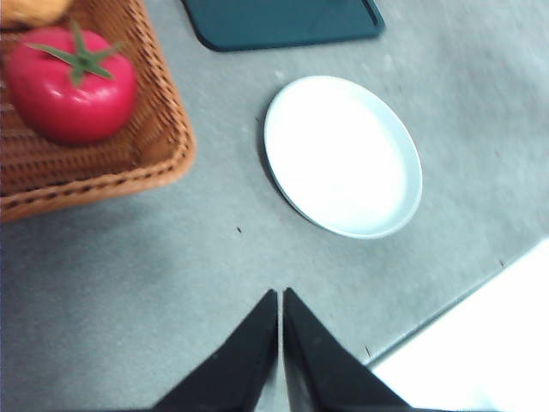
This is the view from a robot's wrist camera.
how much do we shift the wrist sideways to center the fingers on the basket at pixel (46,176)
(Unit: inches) left by 6.9 inches
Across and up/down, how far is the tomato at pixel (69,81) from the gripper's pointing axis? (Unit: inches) left by 5.3 inches; up by 2.3 inches
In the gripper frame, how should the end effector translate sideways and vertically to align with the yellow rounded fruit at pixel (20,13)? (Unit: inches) left by 7.7 inches; up by 4.1 inches
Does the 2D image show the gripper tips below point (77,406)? no
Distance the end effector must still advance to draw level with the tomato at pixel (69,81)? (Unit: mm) 156 millimeters
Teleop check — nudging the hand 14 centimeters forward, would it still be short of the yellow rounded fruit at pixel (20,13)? yes
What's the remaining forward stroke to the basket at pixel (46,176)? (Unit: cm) 17.6 centimeters
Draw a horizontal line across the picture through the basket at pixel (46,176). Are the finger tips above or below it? below
